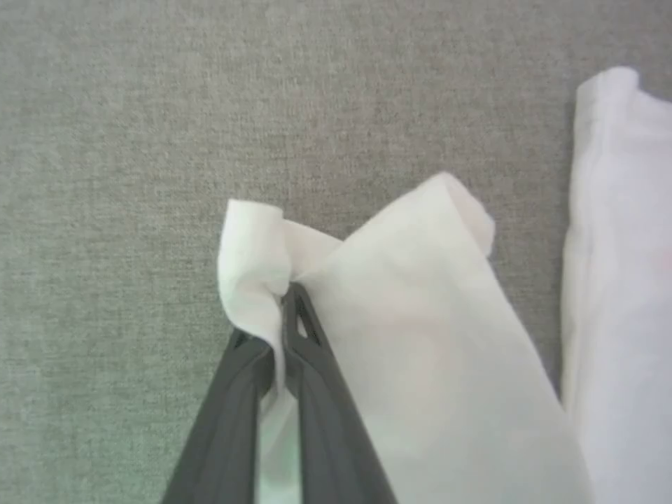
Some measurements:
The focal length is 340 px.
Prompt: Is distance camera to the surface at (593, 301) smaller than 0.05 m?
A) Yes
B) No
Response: B

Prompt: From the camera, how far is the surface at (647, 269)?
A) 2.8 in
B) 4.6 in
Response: B

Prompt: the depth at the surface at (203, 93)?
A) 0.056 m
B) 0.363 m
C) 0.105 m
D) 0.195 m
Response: C

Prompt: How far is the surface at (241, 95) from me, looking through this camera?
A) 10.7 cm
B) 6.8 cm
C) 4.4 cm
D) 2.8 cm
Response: A

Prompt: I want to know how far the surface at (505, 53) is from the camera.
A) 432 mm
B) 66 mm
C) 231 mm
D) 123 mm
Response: D

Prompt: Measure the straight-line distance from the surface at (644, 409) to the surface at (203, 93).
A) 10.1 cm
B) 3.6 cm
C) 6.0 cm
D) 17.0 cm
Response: D

